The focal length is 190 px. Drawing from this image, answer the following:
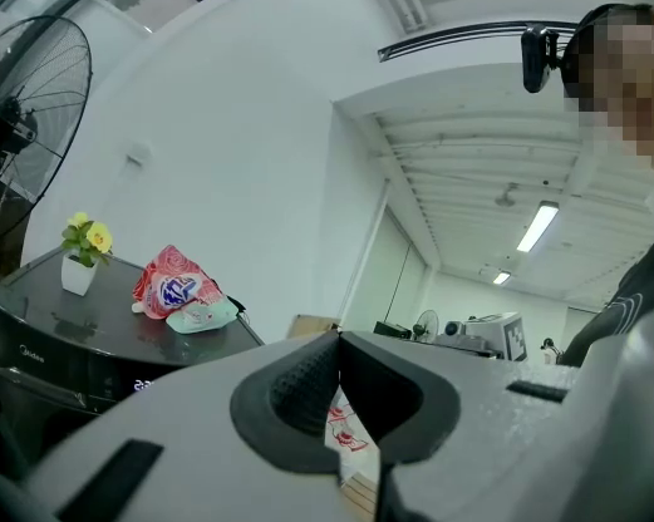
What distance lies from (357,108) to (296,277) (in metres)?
1.489

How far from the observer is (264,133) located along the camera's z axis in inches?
38.46

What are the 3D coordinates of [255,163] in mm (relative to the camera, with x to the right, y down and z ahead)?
(-433, -572, 1004)

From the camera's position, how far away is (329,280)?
5.853ft

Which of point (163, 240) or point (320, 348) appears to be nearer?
point (320, 348)

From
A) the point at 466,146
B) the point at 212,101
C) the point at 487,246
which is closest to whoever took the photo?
the point at 212,101

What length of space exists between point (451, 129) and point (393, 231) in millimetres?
1804

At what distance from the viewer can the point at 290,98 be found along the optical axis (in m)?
1.006

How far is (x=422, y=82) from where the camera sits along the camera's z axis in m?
0.833

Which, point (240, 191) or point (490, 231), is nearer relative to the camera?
point (240, 191)

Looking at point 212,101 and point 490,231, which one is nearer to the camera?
point 212,101

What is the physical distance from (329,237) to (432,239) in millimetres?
3302

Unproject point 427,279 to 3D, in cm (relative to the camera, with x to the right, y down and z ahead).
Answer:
(286.5, 56.5, 504.1)

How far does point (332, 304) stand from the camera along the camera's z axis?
6.245ft

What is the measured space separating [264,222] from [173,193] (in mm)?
543

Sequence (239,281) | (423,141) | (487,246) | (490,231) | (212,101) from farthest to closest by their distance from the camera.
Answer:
(487,246), (490,231), (423,141), (239,281), (212,101)

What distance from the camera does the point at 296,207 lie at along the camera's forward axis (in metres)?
1.308

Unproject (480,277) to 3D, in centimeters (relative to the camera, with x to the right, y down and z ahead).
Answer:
(417.2, 55.8, 433.0)

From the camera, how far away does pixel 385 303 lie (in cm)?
339.2

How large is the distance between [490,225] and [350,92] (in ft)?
9.261

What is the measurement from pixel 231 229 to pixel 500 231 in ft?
11.940

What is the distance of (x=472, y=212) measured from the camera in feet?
7.707

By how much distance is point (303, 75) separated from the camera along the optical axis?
997 millimetres
